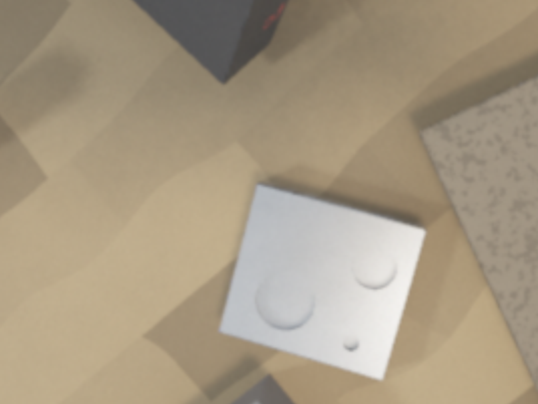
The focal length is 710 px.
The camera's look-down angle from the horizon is 79°.
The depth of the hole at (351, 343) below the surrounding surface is 4 millimeters.
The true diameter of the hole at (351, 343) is 6 millimeters.
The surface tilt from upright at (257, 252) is 90°.
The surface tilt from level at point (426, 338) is 0°.
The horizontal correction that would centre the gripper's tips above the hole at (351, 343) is 36 millimeters.
